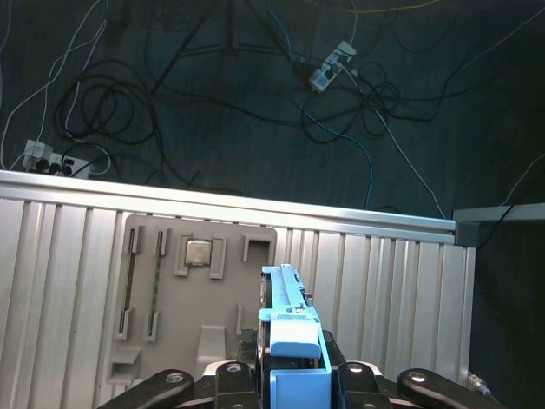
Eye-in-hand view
What depth would a depth sensor at the camera report for the dark floor near (209, 170)? Answer in mm. A rough figure will do. Answer: 1316 mm
How far away does the point at (235, 64) sit from the point where this was shot? Answer in mm. A rough figure will do. Answer: 1353 mm
the worktop near (384, 283) further than 200 mm from cam
Yes or no? Answer: yes
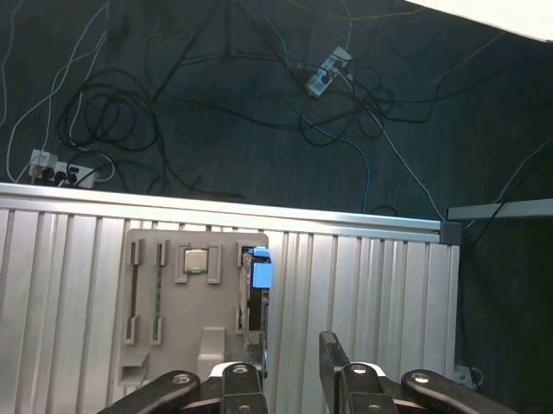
What depth would a depth sensor at the camera report for the processor chip near (195, 259)? Answer in mm. A rough figure will do. Answer: 498 mm
How far away does the disk near (257, 297) sit from the point where this was shot? Answer in mm. A rough figure will do. Answer: 369 mm
the grey parts tray near (156, 345) further than 300 mm from cam
Yes or no? Answer: yes
